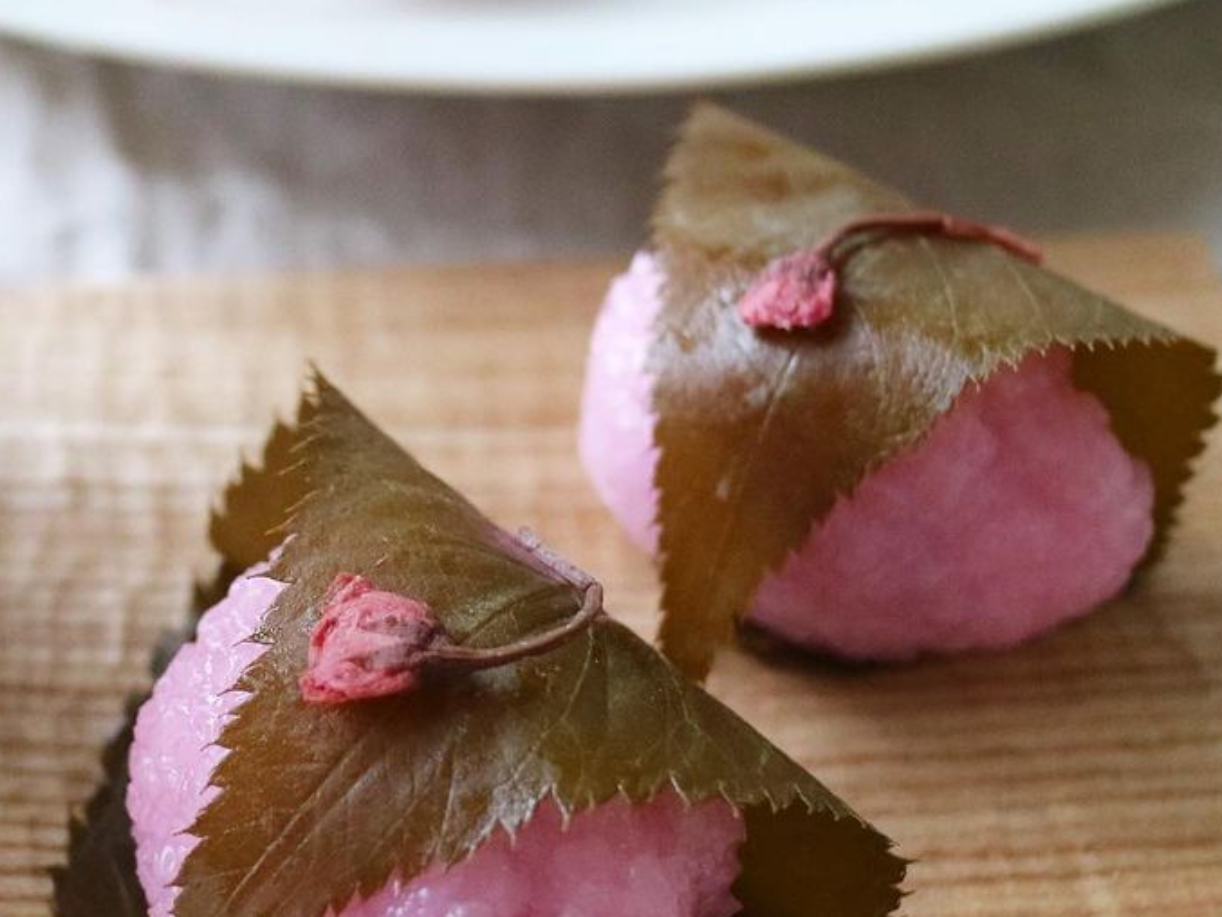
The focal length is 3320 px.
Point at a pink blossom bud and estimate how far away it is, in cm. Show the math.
Location: (367, 643)
Opposite edges: (304, 686), (426, 605)
Apparent size = sqrt((426 - 304)^2 + (686 - 605)^2) = 146 px
Actual size ≈ 1.2 cm
Distance from the camera = focal length * actual size / apparent size = 3320 * 1.2 / 146 = 27.3 cm
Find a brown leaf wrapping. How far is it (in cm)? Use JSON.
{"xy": [443, 807], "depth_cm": 26.9}
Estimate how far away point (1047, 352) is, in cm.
29.9
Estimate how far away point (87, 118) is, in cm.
40.6
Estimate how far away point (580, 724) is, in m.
0.271
